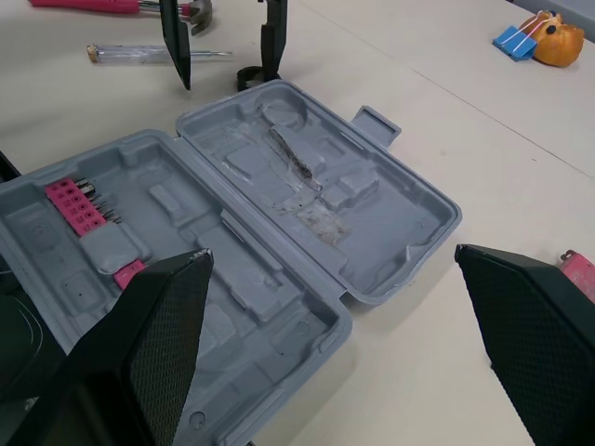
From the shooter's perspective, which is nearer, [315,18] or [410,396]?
[410,396]

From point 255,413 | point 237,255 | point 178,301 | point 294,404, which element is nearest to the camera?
point 178,301

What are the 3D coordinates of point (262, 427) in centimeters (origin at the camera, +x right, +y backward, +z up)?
(-2.0, -17.9, -10.0)

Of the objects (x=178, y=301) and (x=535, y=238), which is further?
(x=535, y=238)

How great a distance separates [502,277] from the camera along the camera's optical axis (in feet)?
0.258

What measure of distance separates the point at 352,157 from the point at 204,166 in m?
0.118

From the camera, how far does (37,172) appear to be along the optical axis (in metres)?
0.218

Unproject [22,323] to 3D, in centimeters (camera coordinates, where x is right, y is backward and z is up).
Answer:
(-14.2, -18.2, -5.0)

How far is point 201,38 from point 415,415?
0.395 m

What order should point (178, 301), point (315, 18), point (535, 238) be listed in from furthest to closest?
point (315, 18)
point (535, 238)
point (178, 301)

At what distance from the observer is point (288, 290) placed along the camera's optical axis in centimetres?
21.2

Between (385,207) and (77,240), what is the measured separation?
0.668 ft

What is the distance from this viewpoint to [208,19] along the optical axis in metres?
0.396

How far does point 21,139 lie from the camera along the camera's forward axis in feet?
0.846

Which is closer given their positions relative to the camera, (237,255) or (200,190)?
(237,255)

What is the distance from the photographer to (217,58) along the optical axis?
367 mm

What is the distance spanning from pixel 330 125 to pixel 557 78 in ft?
1.276

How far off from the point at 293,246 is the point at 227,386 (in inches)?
3.43

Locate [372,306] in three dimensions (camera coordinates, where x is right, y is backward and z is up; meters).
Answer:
(0.044, -0.230, -0.051)

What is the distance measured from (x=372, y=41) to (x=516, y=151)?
22.1 centimetres

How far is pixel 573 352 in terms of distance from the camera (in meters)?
0.060

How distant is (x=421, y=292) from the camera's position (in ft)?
0.800

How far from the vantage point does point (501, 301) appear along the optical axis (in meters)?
0.080
